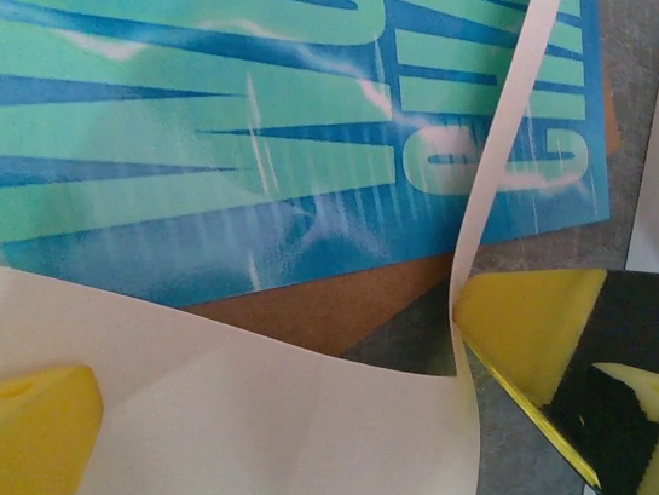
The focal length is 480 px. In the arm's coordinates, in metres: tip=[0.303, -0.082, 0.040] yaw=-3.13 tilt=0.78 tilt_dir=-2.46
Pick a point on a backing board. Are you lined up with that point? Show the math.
Backing board: at (334, 304)
Where the gripper would land, going straight down: (275, 357)
Error right in the picture ≈ 0.019 m
Error up in the picture ≈ 0.011 m
Picture right, in the arm's axes = (cos(yaw), sin(yaw)) = (cos(-3.13), sin(-3.13)) = (-1.000, -0.012)
Picture up, in the arm's axes = (-sin(yaw), cos(yaw)) = (0.012, -1.000)
Move = error right × picture right + error up × picture up = 0.019 × (-1.000, -0.012) + 0.011 × (0.012, -1.000) = (-0.019, -0.011) m
Goal = tip + move = (0.303, -0.082) + (-0.019, -0.011) = (0.284, -0.093) m
Length of the move = √((-0.019)² + (-0.011)²) = 0.022 m
Lined up (within 0.02 m)? 0.022 ≥ 0.02, so no
